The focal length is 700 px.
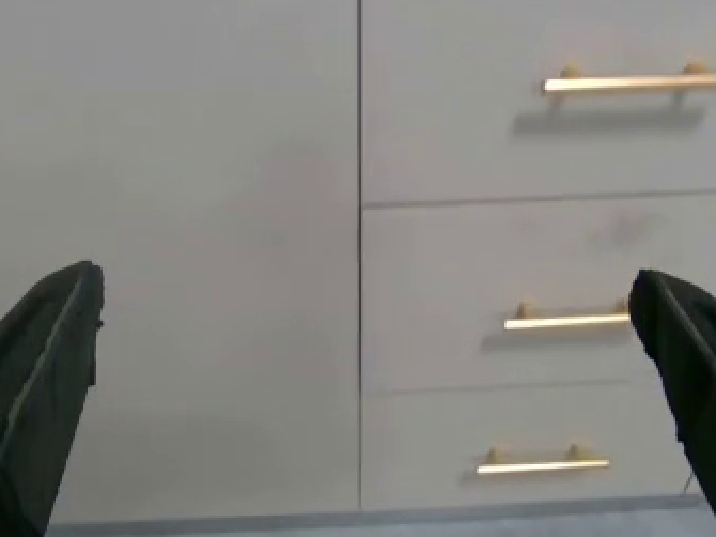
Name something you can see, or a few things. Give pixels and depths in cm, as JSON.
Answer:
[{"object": "cabinet doors", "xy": [67, 200], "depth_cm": 53.8}, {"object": "drawers", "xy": [644, 80], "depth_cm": 50.6}]

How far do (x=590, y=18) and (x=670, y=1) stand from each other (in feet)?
0.172

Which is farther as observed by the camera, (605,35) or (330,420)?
(330,420)

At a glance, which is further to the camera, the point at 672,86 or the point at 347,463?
the point at 347,463

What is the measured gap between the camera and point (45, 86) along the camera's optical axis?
480 millimetres

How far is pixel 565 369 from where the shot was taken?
0.703 meters

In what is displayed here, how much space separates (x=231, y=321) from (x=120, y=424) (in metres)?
0.196

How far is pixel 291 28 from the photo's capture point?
46.9 cm

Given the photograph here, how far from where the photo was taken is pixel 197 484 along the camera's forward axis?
30.74 inches

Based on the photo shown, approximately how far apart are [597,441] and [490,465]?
4.77 inches

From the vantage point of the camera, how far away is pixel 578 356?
0.693 meters

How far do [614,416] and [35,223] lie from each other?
0.609 metres

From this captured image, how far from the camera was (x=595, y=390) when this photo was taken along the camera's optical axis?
73.0cm

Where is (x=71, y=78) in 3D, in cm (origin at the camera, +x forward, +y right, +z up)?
(47.7, -19.7, 13.0)

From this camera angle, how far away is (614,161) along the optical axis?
55.9 cm

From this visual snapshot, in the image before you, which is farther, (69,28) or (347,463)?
(347,463)

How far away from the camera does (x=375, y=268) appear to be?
0.601m

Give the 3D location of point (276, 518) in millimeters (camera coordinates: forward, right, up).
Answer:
(877, -104, -322)
